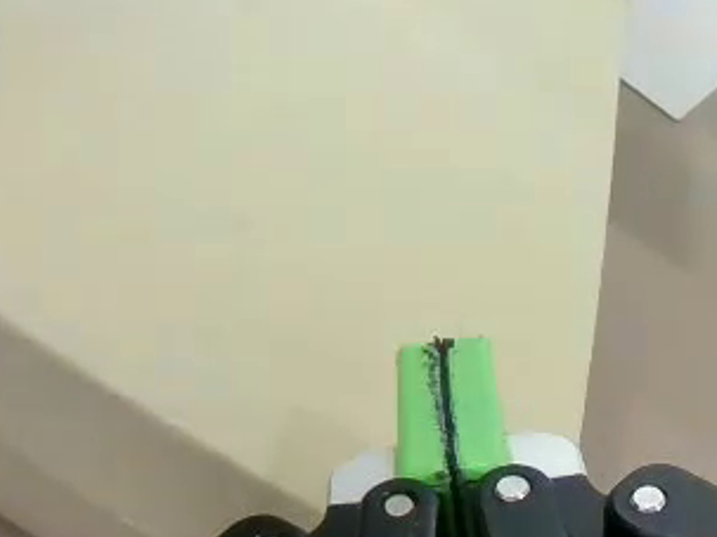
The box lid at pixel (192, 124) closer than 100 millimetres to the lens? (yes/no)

no

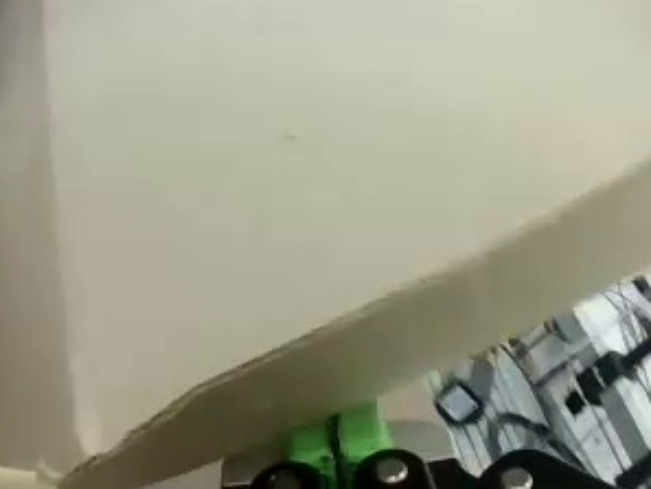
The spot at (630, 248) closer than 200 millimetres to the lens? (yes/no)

yes

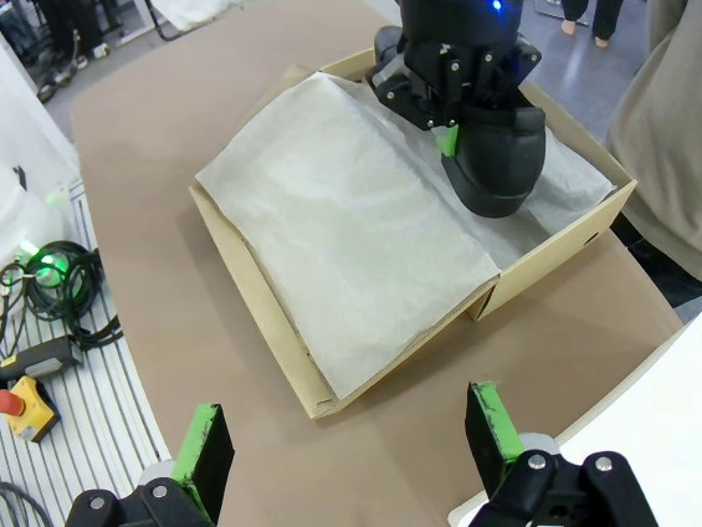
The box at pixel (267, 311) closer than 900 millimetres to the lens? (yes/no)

yes

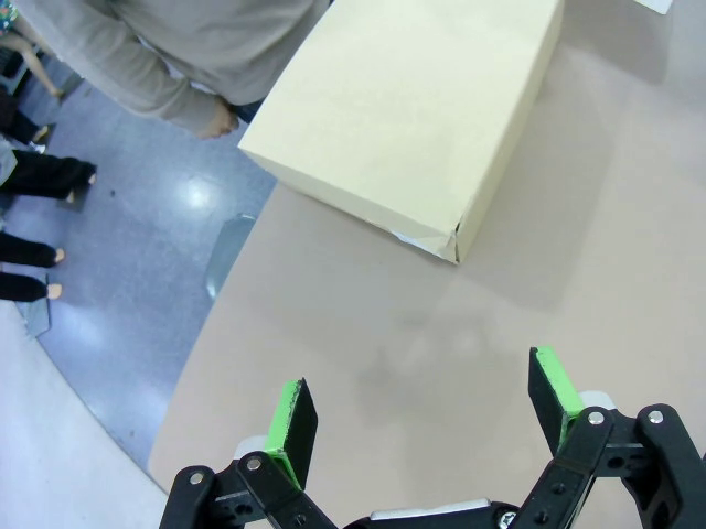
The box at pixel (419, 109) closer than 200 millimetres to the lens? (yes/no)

no

